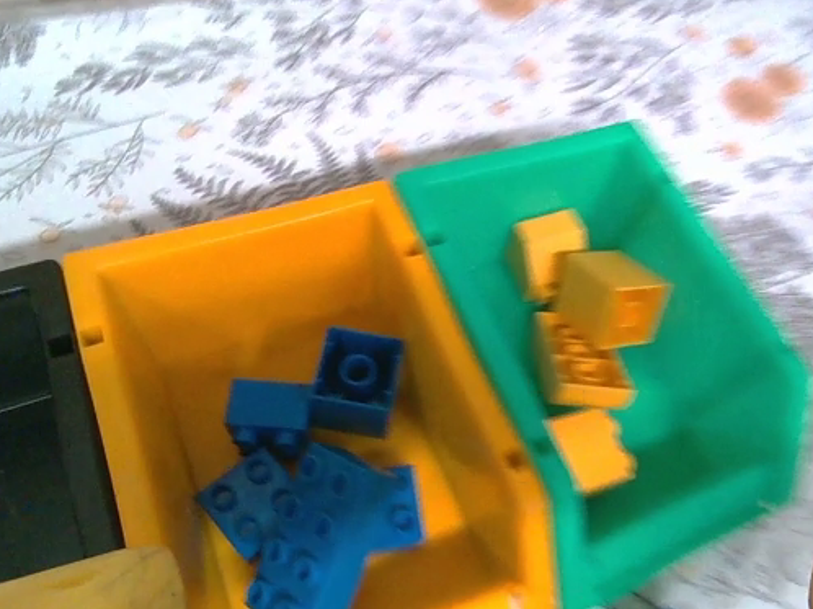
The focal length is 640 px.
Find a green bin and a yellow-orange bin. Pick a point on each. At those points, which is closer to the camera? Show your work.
Green bin: pixel (709, 338), depth ≈ 28.0 cm
Yellow-orange bin: pixel (201, 306), depth ≈ 25.4 cm
Depths: 25.4 < 28.0
Answer: yellow-orange bin
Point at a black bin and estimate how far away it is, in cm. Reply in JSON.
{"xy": [5, 420], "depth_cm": 26.0}
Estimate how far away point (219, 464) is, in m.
0.266
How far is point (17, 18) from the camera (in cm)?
35.8
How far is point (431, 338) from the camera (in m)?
0.235
